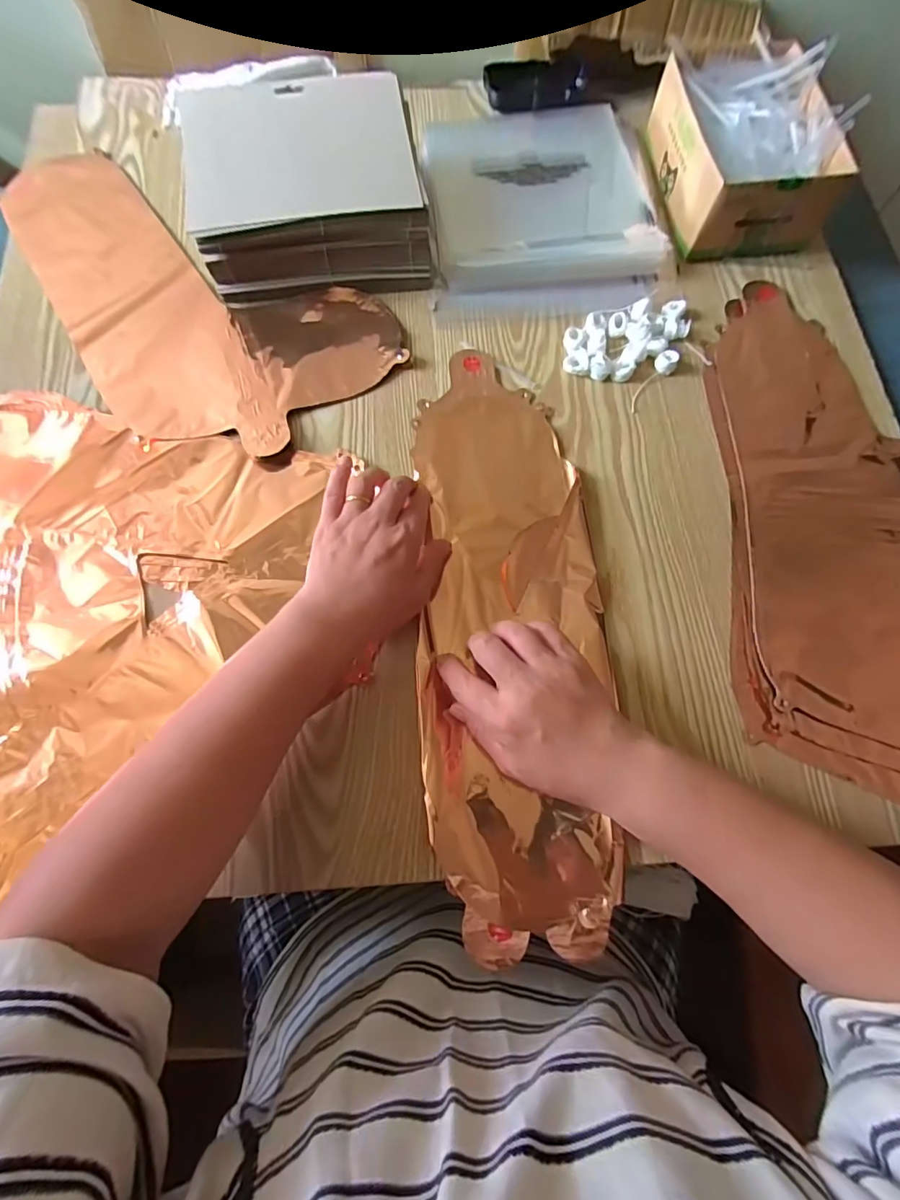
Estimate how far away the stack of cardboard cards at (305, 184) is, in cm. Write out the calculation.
Opposite edges: (184, 191), (424, 191)
Physical size ≈ 22.1 cm
Size in pixels = 424 − 184 = 240 px
Focal length ≈ 500 px
Distance from the camera = focal length × physical size / size in pixels = 500 × 22.1 / 240 = 46.0 cm
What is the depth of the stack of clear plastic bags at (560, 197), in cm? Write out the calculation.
Opposite edges: (434, 237), (669, 239)
Physical size ≈ 23.9 cm
Size in pixels = √((669 − 434)² + (239 − 237)²) = 235 px
Distance from the camera = focal length × physical size / size in pixels = 500 × 23.9 / 235 = 50.9 cm
